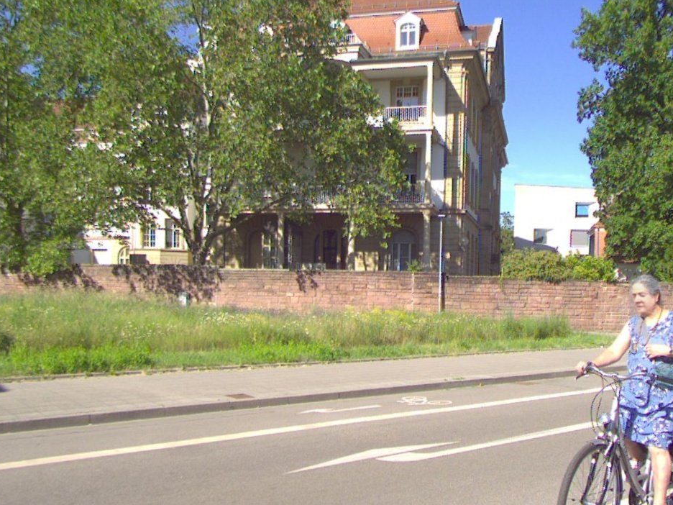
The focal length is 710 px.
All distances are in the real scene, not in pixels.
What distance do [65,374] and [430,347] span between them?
8894 millimetres

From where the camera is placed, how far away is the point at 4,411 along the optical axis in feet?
28.2

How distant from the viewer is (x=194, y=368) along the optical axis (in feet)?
42.2

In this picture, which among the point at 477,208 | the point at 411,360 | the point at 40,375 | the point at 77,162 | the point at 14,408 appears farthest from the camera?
the point at 477,208

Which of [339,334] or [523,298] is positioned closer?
[339,334]

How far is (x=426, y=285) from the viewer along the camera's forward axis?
3079 centimetres

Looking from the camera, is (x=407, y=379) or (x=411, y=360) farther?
(x=411, y=360)

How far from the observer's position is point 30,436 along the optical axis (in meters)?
7.77

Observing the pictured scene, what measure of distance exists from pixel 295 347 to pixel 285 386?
346 centimetres

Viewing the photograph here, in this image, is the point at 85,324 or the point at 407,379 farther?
the point at 85,324

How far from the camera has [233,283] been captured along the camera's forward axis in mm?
32900

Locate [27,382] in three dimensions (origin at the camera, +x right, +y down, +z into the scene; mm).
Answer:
(-4617, 1876, 10662)

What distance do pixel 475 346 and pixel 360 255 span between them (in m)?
26.7

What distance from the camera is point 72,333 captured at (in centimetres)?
1332

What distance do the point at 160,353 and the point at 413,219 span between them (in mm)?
31697

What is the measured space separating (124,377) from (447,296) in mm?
20881

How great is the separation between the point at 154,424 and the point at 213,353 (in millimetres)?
5369

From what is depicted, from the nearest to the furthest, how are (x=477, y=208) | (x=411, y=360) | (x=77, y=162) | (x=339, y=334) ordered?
(x=411, y=360) → (x=339, y=334) → (x=77, y=162) → (x=477, y=208)

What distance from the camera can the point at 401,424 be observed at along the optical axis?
28.5 ft

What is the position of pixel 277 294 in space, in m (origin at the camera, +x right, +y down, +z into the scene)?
(-2.65, 1.87, 32.31)

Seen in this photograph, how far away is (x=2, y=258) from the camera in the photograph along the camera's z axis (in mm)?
36806

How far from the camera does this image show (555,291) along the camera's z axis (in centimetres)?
3072

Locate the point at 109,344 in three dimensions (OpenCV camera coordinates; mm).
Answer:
(-4083, 1602, 12868)
